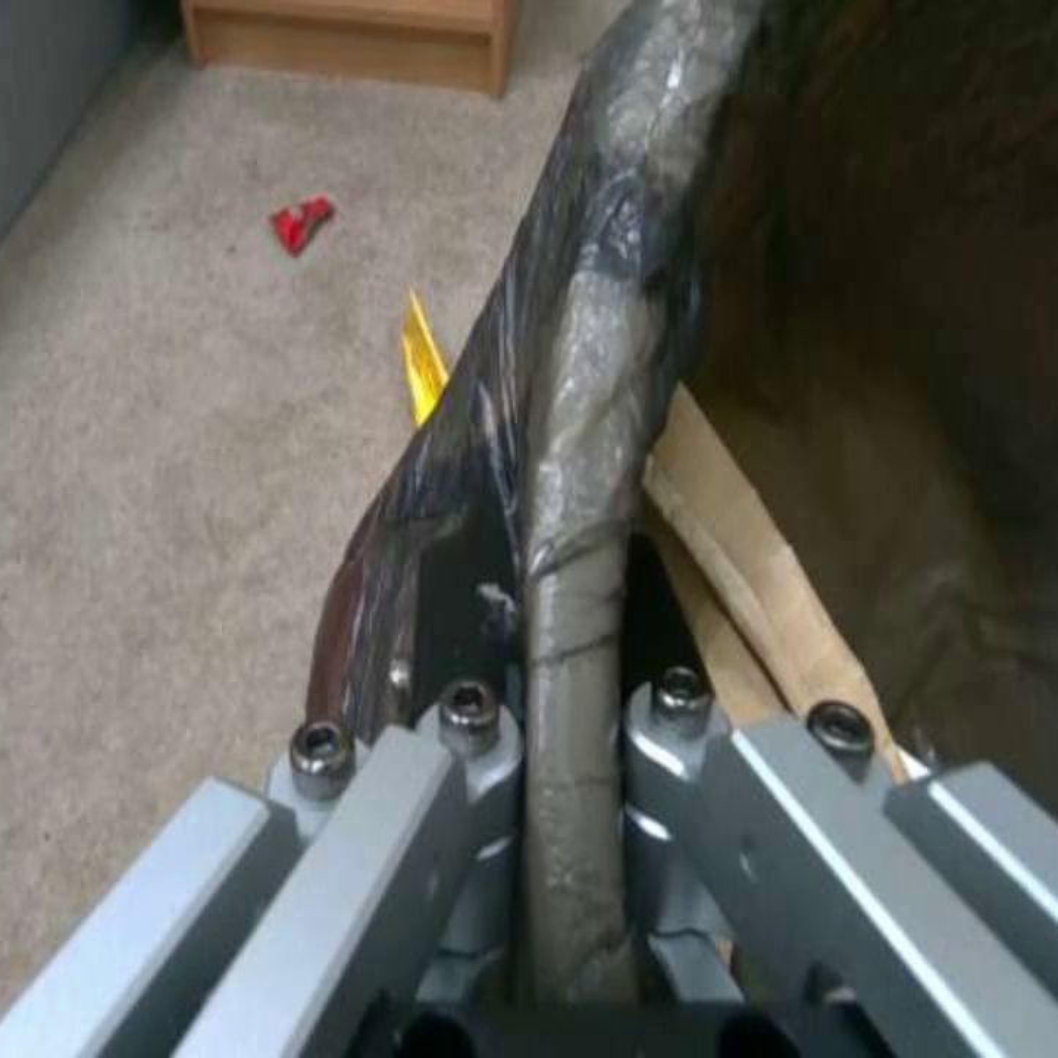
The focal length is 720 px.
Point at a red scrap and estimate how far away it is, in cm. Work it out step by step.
Location: (294, 222)
Edge pixels: (279, 240), (322, 197)
Apparent span = √((322 − 279)² + (240 − 197)²) = 61 px
Real span ≈ 6.3 cm
Distance = focal length × real span ÷ apparent span = 720 × 6.3 ÷ 61 = 74.4 cm
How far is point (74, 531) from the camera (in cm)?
52.9
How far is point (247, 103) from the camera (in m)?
0.859
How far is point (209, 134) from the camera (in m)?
0.822
